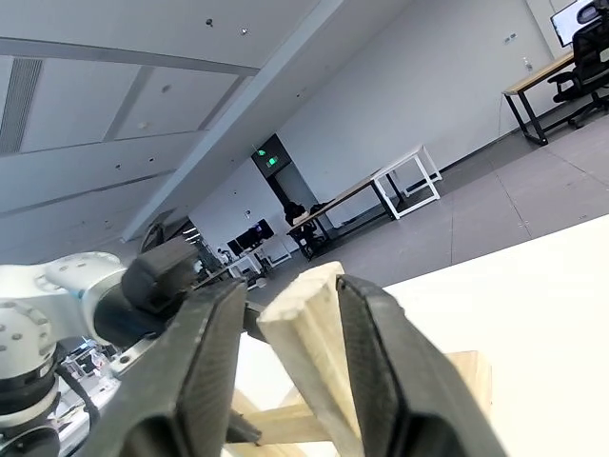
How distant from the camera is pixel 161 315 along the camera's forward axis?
0.198 m

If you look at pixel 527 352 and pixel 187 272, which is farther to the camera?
pixel 527 352

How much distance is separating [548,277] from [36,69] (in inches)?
105.55

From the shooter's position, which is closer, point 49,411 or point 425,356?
point 425,356

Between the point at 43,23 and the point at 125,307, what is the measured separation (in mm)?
2252

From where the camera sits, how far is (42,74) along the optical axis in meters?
1.807

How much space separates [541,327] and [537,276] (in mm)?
96

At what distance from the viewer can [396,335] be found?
0.065 m

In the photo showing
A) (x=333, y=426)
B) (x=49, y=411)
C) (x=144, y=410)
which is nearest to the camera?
(x=144, y=410)

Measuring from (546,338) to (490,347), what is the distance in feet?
0.172

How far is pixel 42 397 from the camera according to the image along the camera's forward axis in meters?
0.245

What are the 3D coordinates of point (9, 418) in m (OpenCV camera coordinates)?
(-0.238, 0.136, 0.226)

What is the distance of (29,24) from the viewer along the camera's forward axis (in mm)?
1477

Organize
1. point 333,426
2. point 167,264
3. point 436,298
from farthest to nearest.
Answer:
1. point 436,298
2. point 167,264
3. point 333,426

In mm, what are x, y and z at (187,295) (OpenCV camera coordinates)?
(-81, 31, 207)

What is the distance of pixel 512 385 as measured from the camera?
27.4 cm

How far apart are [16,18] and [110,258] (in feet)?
6.934

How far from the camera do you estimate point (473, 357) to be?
32.5 cm

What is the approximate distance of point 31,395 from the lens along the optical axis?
0.234 metres

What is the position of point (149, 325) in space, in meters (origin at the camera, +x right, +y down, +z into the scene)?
(-0.104, 0.051, 0.199)

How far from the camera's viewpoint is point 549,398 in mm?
244
